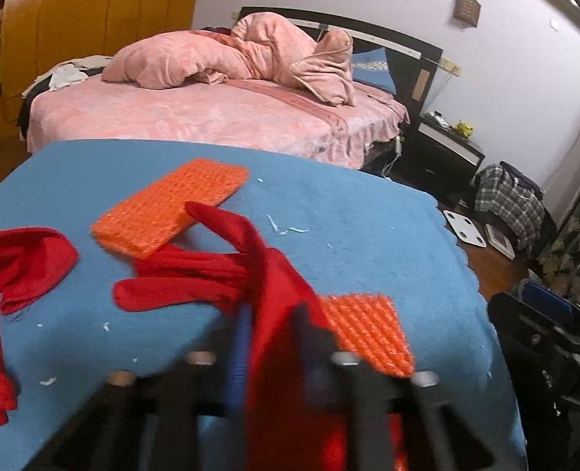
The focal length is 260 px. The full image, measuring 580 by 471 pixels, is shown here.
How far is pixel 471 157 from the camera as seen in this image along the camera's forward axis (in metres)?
1.34

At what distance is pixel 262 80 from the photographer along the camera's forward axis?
3.212ft

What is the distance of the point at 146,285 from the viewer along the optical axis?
133mm

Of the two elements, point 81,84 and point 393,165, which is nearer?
point 81,84

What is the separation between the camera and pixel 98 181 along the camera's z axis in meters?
0.21

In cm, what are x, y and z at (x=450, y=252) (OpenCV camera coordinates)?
(18.5, 1.7, 25.8)

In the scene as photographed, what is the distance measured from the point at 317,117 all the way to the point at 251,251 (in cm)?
68.9

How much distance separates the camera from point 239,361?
7.5cm

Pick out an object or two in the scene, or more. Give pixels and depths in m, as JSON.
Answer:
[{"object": "long red cloth", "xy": [194, 278], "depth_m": 0.140}, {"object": "blue-covered table", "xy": [356, 223], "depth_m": 0.245}]

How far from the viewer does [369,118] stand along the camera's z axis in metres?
1.01

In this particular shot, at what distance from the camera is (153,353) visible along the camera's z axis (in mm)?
115

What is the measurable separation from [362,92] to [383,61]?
437mm

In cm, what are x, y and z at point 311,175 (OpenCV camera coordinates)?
(2.5, -6.9, 29.3)

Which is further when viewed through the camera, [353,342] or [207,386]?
[353,342]

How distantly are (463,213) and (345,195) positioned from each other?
1.76m

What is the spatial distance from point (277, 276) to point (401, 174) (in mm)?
1809

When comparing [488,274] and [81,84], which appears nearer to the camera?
[81,84]

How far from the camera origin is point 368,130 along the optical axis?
102.4 cm
